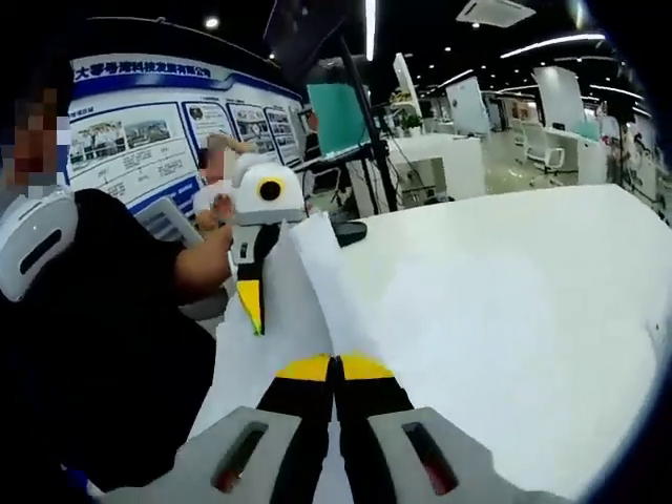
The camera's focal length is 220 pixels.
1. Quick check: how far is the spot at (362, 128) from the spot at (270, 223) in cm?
67.9 cm
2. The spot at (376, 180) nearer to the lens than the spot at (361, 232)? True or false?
False
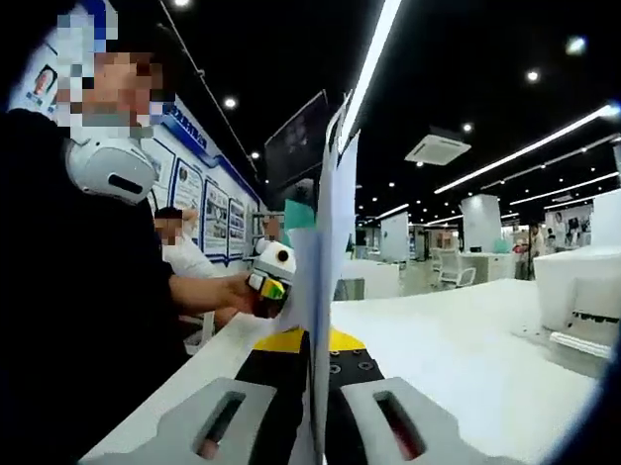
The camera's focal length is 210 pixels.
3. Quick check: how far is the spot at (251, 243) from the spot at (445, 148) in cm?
464.3 cm
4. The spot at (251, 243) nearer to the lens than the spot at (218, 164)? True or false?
False
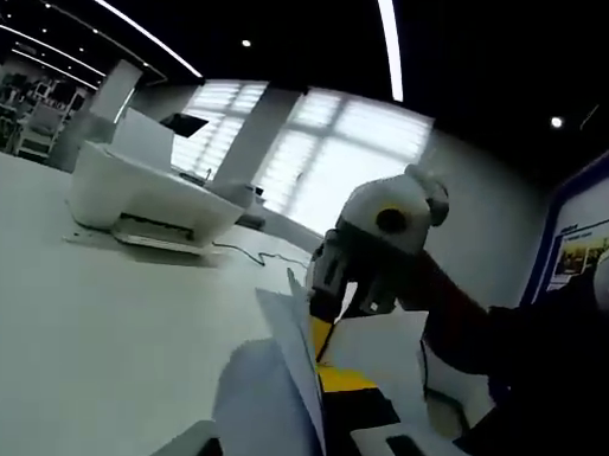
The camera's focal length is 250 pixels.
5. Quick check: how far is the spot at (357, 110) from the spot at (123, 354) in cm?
318.7 cm
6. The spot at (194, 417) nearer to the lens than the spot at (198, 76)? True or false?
True
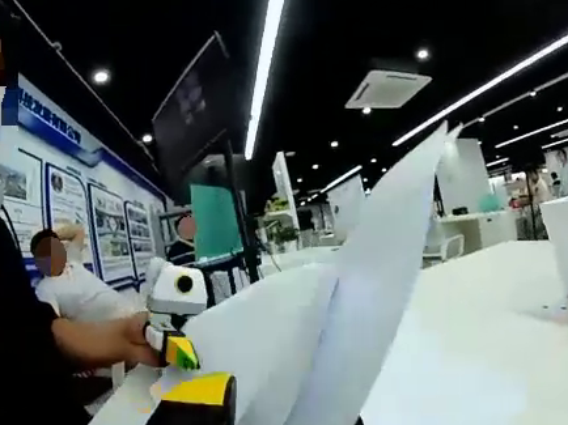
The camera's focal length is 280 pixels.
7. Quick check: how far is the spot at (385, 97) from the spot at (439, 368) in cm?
363.3 cm
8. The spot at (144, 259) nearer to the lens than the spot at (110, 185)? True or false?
False
